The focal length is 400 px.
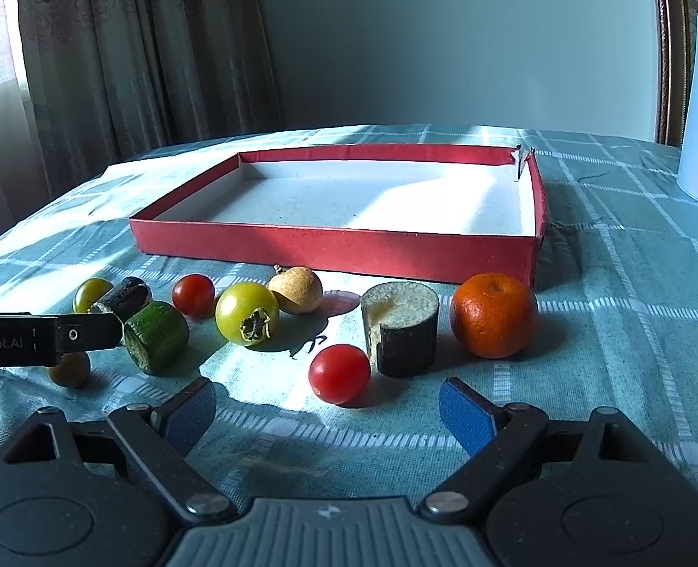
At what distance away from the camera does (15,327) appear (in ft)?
0.386

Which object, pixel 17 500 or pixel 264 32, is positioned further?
pixel 264 32

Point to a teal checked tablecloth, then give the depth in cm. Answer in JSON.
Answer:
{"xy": [632, 316], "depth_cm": 19.2}

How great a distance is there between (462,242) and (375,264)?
0.057 metres

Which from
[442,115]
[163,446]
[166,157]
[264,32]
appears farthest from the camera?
[264,32]

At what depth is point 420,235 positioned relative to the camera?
8.91 inches

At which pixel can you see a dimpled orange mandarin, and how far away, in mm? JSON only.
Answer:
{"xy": [493, 314], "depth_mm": 174}

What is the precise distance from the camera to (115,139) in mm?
896

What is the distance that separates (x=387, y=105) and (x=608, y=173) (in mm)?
895

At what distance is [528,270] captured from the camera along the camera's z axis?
21.9 centimetres

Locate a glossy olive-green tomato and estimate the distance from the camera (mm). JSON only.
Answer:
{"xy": [90, 292], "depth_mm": 232}

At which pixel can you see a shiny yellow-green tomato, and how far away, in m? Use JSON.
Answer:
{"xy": [247, 313], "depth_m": 0.199}

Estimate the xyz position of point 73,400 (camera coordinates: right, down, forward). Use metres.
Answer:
(-0.149, 0.064, 0.178)

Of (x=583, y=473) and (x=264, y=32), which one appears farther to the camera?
(x=264, y=32)

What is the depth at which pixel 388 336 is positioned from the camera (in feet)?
0.569

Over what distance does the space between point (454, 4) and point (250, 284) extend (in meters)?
1.081

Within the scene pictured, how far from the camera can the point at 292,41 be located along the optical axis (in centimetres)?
118.9

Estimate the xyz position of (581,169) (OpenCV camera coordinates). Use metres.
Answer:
(0.267, -0.130, 0.401)

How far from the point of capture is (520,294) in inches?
7.04

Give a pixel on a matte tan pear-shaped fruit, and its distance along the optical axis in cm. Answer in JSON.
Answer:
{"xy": [296, 290], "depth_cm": 21.8}

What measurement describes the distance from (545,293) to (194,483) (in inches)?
8.61

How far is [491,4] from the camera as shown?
845mm

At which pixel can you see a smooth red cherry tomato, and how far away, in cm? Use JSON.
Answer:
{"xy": [192, 294], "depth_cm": 23.5}
